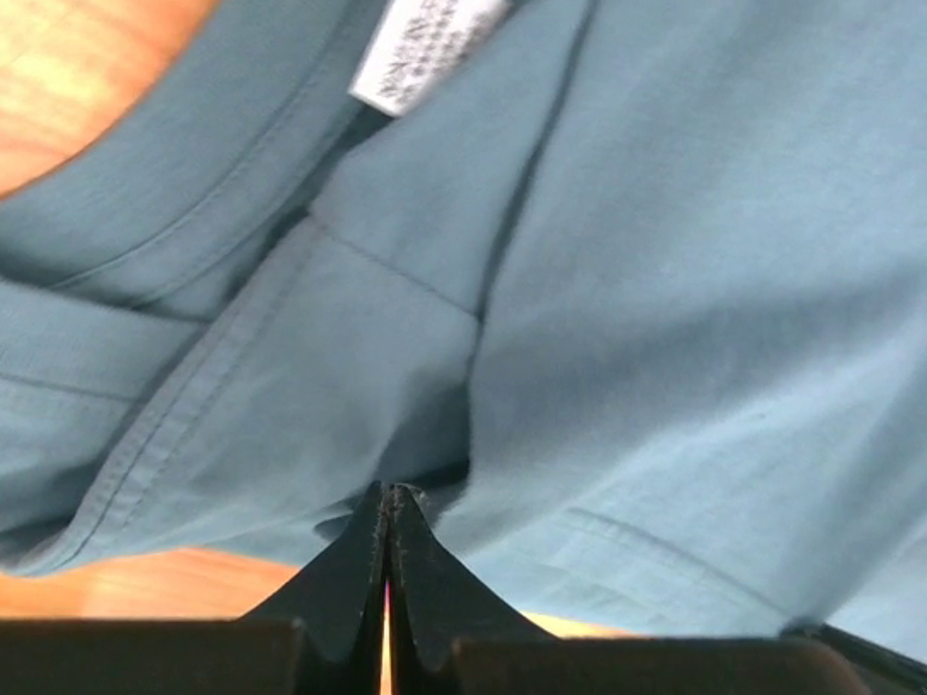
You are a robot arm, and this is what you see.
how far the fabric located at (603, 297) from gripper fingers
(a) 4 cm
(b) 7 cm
(b) 7 cm

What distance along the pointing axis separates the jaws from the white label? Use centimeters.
4 cm

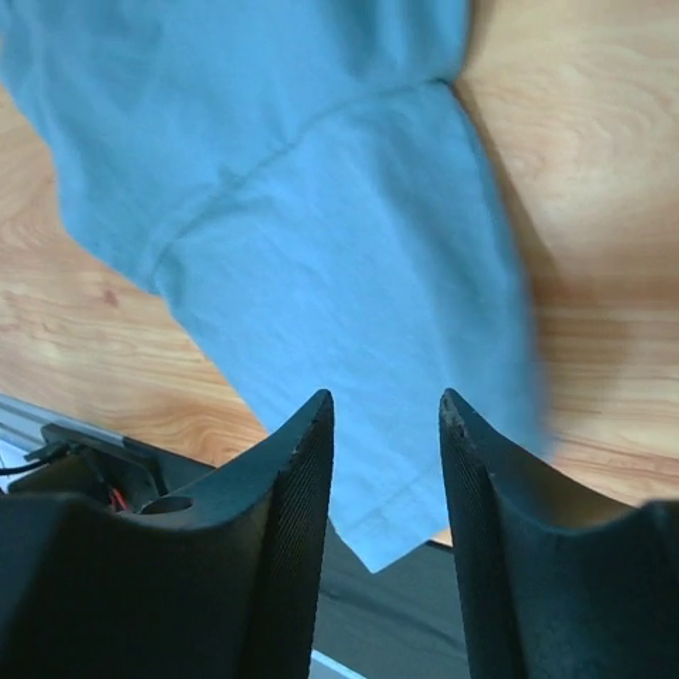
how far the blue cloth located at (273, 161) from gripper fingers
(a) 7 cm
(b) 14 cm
(b) 14 cm

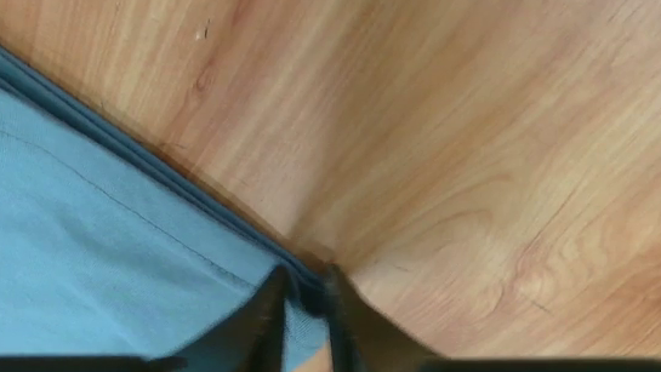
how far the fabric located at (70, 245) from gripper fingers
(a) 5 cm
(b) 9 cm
(b) 9 cm

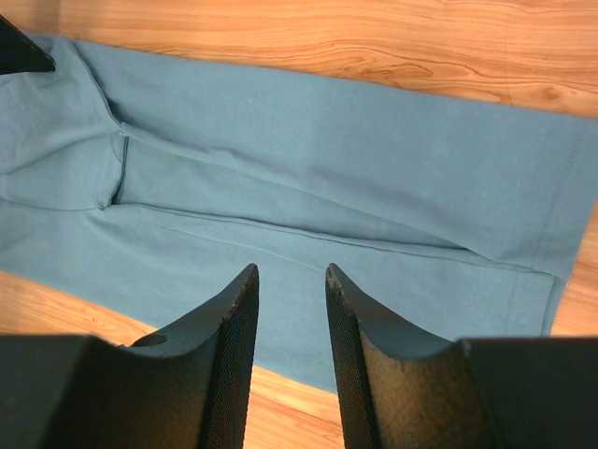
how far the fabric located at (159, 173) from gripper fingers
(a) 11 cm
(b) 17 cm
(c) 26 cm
(c) 26 cm

